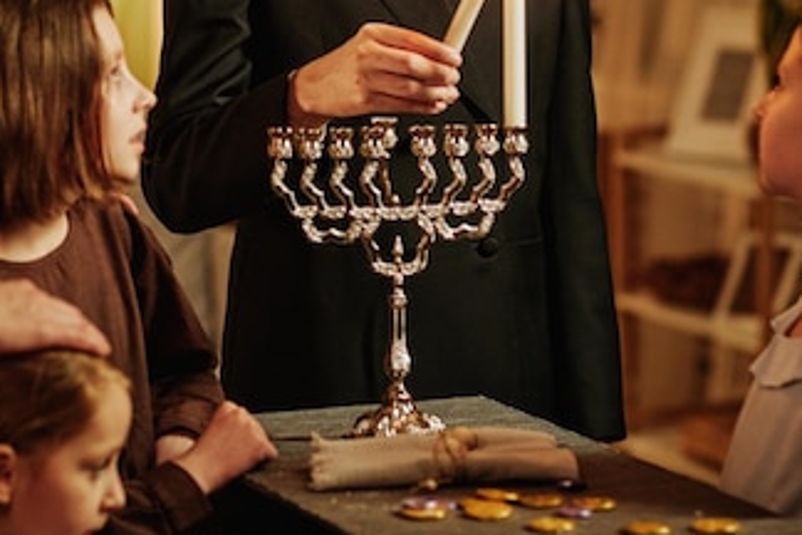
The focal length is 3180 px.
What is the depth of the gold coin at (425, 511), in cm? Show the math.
Opposite edges: (396, 512), (448, 511)
Actual size ≈ 4.6 cm
Size in the image = √((448 - 396)² + (512 - 511)²) = 52 px
Distance = focal length · actual size / size in the image = 3180 · 4.6 / 52 = 281.3 cm
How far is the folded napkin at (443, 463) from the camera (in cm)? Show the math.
Opposite edges: (307, 461), (573, 453)
Actual size ≈ 24.8 cm
Size in the image = √((573 - 307)² + (461 - 453)²) = 266 px
Distance = focal length · actual size / size in the image = 3180 · 24.8 / 266 = 296.5 cm
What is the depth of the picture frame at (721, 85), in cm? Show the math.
Opposite edges: (740, 8), (704, 158)
Actual size ≈ 34.1 cm
Size in the image = √((740 - 704)² + (158 - 8)²) = 154 px
Distance = focal length · actual size / size in the image = 3180 · 34.1 / 154 = 704.1 cm
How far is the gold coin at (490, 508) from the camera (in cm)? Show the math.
Opposite edges: (458, 506), (513, 513)
Actual size ≈ 4.9 cm
Size in the image = √((513 - 458)² + (513 - 506)²) = 55 px
Distance = focal length · actual size / size in the image = 3180 · 4.9 / 55 = 283.3 cm
